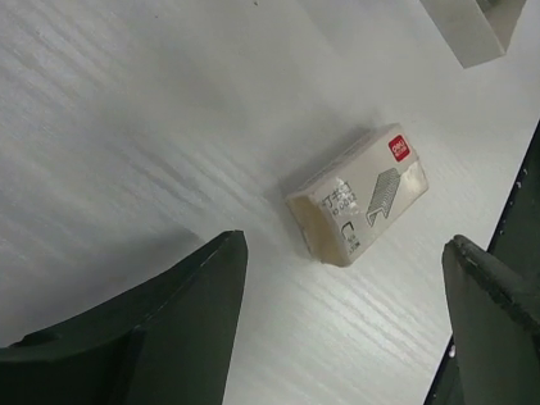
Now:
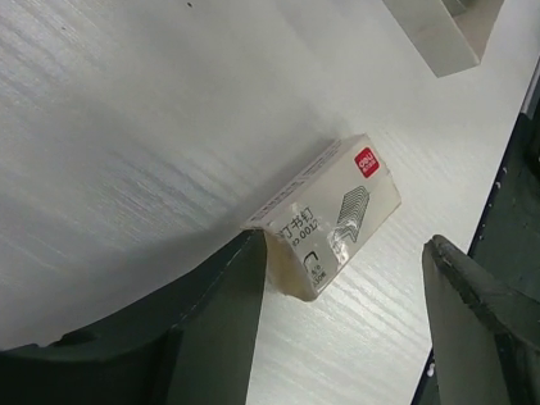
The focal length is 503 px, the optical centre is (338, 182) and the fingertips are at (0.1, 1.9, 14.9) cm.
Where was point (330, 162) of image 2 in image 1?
[367, 145]
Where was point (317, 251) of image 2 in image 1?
[353, 222]
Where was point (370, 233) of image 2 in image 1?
[400, 212]
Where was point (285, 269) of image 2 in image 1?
[323, 238]
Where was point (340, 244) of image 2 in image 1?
[373, 218]
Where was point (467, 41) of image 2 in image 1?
[494, 32]
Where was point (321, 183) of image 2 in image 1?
[358, 162]
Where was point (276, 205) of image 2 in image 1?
[318, 179]
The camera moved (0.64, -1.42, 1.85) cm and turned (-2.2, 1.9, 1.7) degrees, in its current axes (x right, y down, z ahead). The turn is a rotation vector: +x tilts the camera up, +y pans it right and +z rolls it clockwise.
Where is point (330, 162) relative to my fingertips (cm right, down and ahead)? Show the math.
In image 1: (367, 145)
Lens distortion: small
Corrected for the turn = (367, 145) rotated by (2.2, -1.9, -1.7) degrees = (349, 125)
Parallax in y = 125 - 162 = -37 px
Pixels from centre = 125 - 182 = -57 px
Depth = (focal length · move down - pixels from centre · move ahead) / parallax = (503 · (-1.42) - (-57) · 1.85) / (-37) = (-714.26 - (-105.45)) / (-37) = -608.81 / (-37) = 16.5 cm
Right of the camera = (x - centre x) · depth / focal length = (330 - 338) · 16.5 / 503 = -0.3 cm
Down from the camera = (y - centre y) · depth / focal length = (162 - 182) · 16.5 / 503 = -0.7 cm
From the fingertips = (right, down, depth) - fingertips = (-0.3, -0.7, 16.5) - (0.1, 1.9, 14.9) = (-0.4, -2.6, 1.6) cm
Between the fingers? no
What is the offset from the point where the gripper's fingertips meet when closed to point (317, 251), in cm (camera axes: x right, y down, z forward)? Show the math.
In image 1: (353, 222)
Lens distortion: small
Corrected for the turn = (353, 222) rotated by (2.2, -1.9, -1.7) degrees = (337, 202)
Parallax in y = 202 - 251 = -49 px
Pixels from centre = 202 - 182 = 20 px
Depth = (focal length · move down - pixels from centre · move ahead) / parallax = (503 · (-1.42) - 20 · 1.85) / (-49) = (-714.26 - 37) / (-49) = -751.26 / (-49) = 15.3 cm
Right of the camera = (x - centre x) · depth / focal length = (317 - 338) · 15.3 / 503 = -0.6 cm
Down from the camera = (y - centre y) · depth / focal length = (251 - 182) · 15.3 / 503 = 2.1 cm
From the fingertips = (right, down, depth) - fingertips = (-0.6, 2.1, 15.3) - (0.1, 1.9, 14.9) = (-0.7, 0.2, 0.4) cm
Between the fingers? yes
